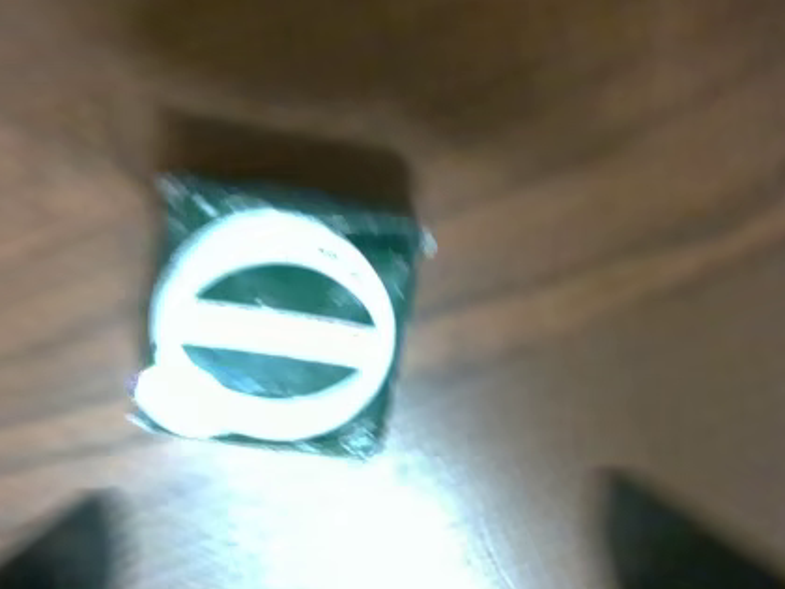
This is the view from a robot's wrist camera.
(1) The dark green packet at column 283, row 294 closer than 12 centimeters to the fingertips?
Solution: yes
